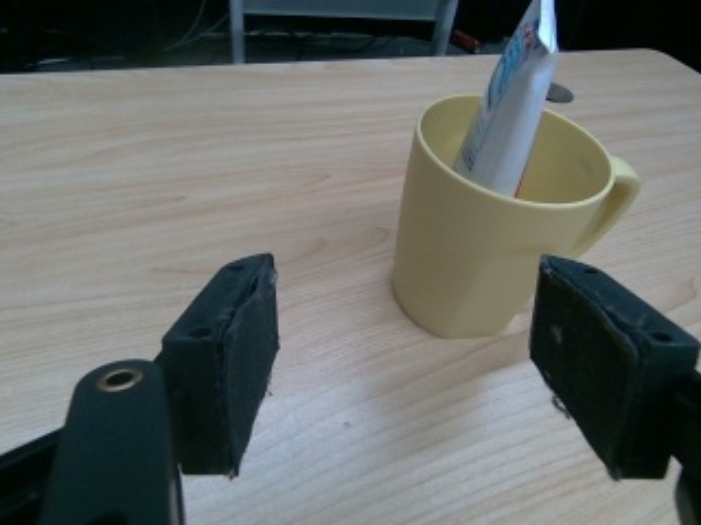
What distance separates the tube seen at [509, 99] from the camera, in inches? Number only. 6.0
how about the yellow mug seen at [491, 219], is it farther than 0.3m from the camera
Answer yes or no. No
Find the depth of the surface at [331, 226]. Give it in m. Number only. 0.300
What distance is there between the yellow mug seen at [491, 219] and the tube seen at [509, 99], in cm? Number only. 4.7
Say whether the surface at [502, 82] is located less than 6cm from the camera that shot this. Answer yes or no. No
